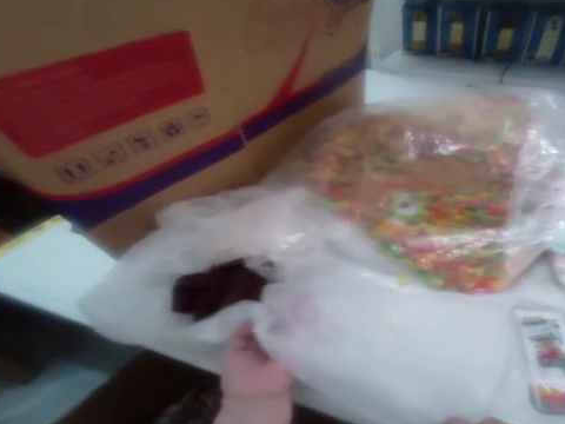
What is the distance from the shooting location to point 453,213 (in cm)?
57.7

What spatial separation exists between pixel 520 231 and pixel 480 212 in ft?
0.376

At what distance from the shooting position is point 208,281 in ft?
1.754

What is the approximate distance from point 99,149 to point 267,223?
226 mm

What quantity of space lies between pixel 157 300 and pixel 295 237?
0.192 metres

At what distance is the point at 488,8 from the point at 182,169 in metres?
1.142

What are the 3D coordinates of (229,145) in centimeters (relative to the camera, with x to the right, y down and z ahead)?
(-7.1, -13.1, 62.8)

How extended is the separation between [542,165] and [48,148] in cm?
62.0

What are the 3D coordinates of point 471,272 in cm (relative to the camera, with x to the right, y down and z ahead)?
(24.9, 10.7, 45.1)

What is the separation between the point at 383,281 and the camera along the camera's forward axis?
493 millimetres

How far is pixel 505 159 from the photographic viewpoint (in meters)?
0.600

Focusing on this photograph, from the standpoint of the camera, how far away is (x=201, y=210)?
0.601 m

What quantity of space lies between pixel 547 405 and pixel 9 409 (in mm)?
1395

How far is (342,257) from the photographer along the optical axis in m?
0.553

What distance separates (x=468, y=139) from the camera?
2.128ft

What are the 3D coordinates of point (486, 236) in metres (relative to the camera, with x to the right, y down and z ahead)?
(0.284, 0.043, 0.476)

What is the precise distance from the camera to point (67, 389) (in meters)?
1.258

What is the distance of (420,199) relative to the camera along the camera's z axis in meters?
0.634
